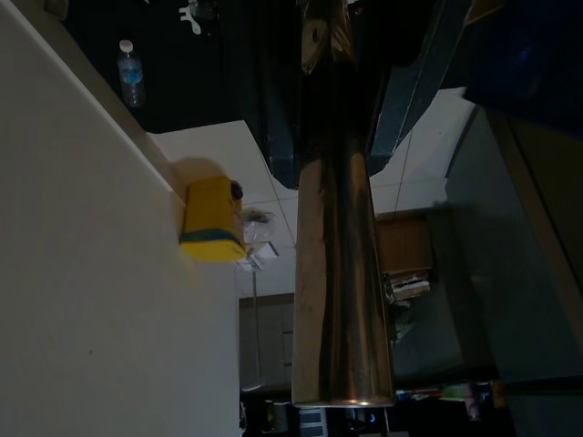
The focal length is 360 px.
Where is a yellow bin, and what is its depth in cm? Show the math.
Position in the image: (211, 237)
Edges: (184, 221), (242, 217)
Size in pixels = sqrt((242 - 184)^2 + (221 - 217)^2) = 58 px
Actual size: about 18.9 cm
Depth = focal length * actual size / size in pixels = 360 * 18.9 / 58 = 117.3 cm
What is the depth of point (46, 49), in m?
0.711
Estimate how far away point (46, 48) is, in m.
0.710
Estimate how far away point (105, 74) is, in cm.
84.1
